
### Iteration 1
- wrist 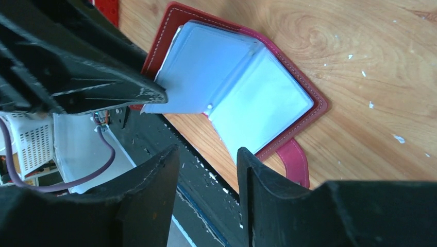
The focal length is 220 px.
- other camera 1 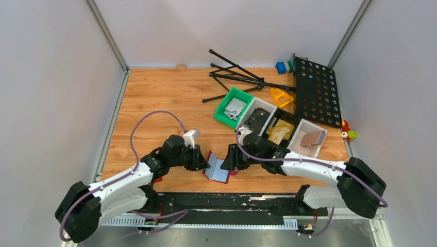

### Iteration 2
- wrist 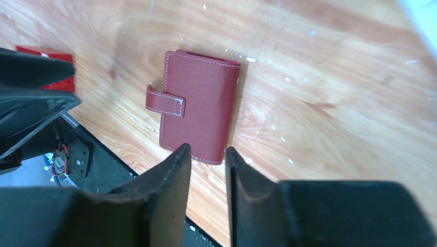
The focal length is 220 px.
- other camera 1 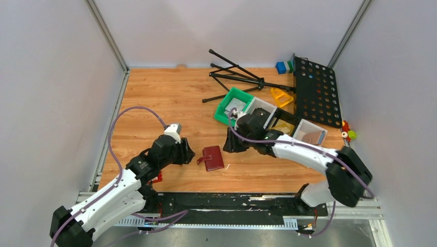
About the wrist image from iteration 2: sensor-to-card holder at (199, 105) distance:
0.214 m
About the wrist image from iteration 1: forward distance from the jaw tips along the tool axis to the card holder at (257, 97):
0.055 m
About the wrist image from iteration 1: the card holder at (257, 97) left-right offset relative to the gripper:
right: 0.041 m
